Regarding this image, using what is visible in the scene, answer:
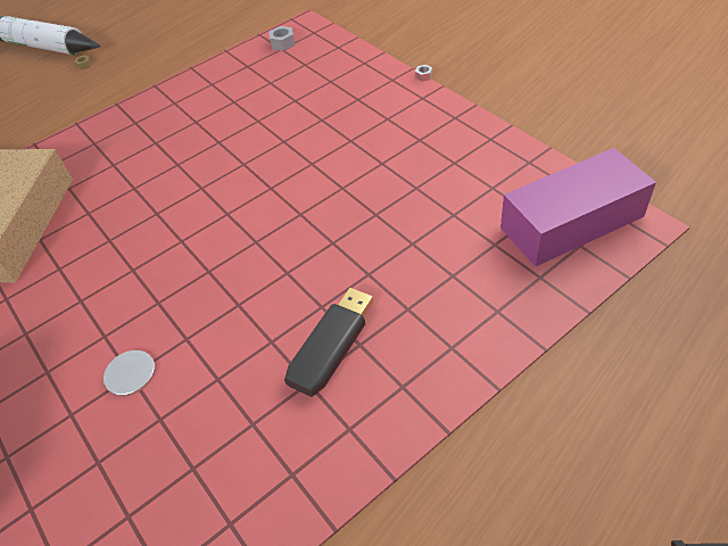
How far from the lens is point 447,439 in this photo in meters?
0.247

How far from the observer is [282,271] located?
0.308m

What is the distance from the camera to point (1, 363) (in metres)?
0.289

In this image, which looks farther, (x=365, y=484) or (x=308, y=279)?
(x=308, y=279)

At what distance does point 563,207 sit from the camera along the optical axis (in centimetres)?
28.6

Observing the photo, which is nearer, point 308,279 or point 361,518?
point 361,518

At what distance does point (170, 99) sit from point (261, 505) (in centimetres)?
27.9

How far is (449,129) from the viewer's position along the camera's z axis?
36.5 cm

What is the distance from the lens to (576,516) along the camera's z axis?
8.82 inches

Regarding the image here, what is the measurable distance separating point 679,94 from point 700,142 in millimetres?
43

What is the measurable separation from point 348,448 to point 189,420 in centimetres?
6.8

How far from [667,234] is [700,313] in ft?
0.146

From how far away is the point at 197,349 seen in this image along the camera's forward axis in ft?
0.929

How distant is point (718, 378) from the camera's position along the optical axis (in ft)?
0.829

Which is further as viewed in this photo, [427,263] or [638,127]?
[638,127]

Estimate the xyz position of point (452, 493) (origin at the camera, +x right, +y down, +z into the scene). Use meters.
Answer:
(0.032, 0.081, 0.234)

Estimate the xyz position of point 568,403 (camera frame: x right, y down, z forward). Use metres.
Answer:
(0.081, 0.052, 0.252)
